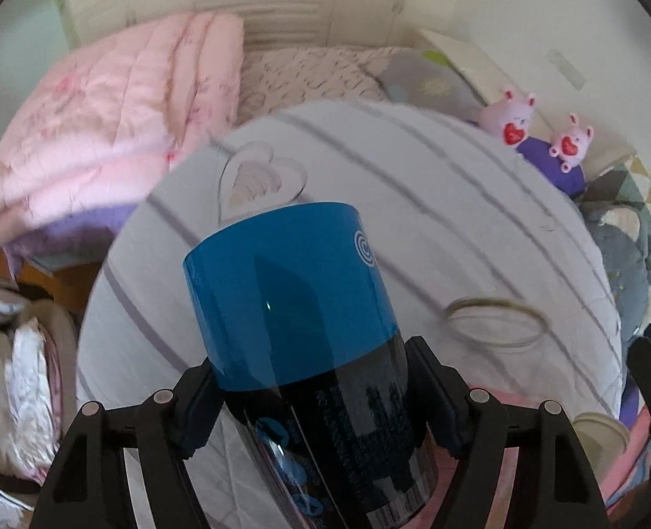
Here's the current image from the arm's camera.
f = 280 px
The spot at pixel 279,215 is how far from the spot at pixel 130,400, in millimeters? 143 millimeters
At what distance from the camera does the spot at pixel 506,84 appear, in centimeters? 90.3 centimeters
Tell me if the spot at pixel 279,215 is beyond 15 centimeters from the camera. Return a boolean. False
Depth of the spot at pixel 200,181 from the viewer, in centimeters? 17.6 centimeters
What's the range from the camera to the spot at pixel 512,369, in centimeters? 15.7 centimeters
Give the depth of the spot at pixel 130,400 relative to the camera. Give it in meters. 0.117 meters
